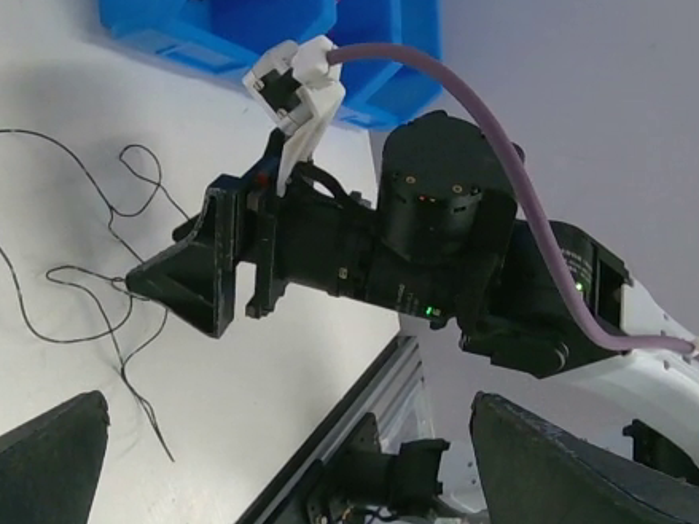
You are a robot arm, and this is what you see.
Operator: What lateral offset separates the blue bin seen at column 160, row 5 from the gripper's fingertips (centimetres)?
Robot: 8.4 to the left
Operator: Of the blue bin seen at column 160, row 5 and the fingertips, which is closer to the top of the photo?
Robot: the blue bin seen at column 160, row 5
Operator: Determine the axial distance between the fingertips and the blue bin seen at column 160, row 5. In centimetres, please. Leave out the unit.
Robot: 32.8
